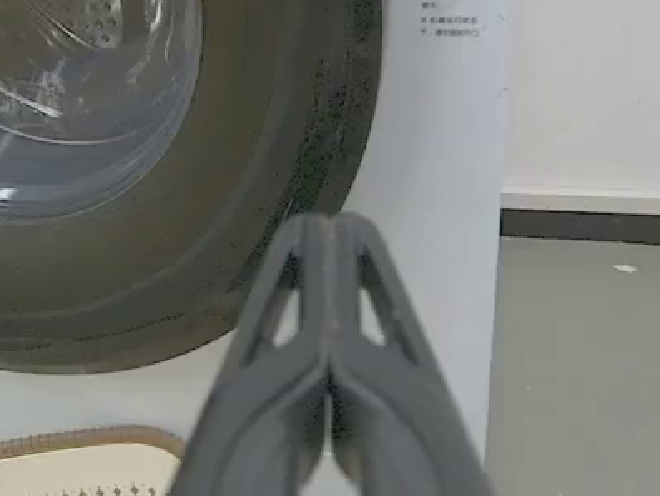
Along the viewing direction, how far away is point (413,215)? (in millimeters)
477 millimeters.
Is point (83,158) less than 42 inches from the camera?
Yep.
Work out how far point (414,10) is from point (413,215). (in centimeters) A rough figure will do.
12 centimeters.
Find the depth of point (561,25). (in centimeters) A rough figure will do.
93 centimeters.
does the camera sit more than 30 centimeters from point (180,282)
Yep.
